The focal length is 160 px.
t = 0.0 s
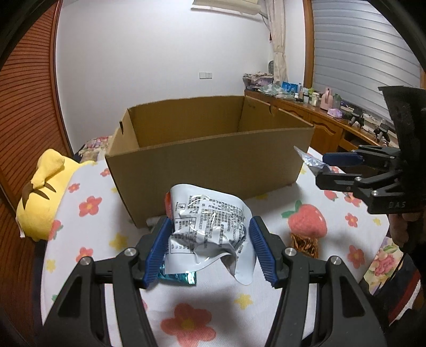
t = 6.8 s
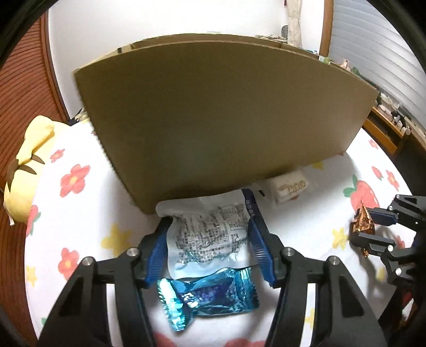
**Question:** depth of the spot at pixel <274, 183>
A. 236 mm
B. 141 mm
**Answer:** B. 141 mm

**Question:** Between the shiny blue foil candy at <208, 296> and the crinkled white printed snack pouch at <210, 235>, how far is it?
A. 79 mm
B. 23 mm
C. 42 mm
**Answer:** C. 42 mm

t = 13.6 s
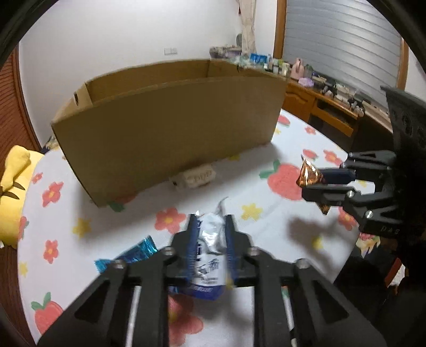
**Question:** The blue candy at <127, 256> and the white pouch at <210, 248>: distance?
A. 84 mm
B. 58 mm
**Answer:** A. 84 mm

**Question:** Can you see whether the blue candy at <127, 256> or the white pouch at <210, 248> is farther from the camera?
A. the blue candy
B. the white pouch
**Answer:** A. the blue candy

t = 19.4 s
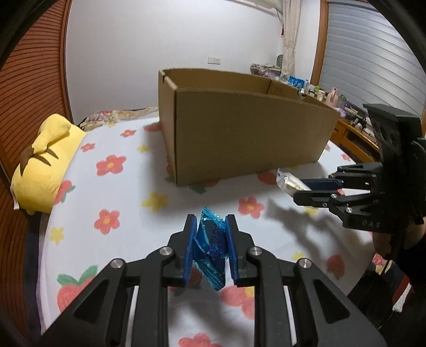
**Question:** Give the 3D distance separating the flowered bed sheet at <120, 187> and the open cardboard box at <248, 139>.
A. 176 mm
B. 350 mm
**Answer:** A. 176 mm

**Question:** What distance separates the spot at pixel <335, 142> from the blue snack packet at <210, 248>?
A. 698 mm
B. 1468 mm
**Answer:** B. 1468 mm

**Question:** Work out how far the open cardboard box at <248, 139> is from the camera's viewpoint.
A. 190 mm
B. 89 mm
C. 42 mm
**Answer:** A. 190 mm

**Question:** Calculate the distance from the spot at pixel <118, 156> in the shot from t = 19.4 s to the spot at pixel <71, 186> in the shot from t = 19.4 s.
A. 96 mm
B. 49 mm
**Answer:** A. 96 mm

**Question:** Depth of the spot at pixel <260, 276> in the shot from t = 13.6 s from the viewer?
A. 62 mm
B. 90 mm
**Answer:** A. 62 mm

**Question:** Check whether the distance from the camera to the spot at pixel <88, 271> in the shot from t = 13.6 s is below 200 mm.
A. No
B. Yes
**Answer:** B. Yes

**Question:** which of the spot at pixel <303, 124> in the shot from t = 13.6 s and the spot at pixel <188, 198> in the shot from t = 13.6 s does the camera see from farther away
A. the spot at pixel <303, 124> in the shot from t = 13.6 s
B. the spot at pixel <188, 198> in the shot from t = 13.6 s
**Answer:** A. the spot at pixel <303, 124> in the shot from t = 13.6 s

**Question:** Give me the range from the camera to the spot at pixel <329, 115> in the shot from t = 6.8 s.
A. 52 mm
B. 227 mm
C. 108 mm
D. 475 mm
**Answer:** C. 108 mm

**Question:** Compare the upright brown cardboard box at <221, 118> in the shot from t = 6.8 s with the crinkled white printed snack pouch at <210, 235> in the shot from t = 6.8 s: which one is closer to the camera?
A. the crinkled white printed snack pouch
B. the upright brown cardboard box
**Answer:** B. the upright brown cardboard box

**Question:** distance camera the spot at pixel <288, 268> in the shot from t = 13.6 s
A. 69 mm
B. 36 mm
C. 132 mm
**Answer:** A. 69 mm

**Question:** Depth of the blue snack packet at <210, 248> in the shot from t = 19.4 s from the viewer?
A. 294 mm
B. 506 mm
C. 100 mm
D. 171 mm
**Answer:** C. 100 mm

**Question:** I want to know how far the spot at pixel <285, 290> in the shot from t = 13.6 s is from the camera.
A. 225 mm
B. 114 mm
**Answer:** B. 114 mm

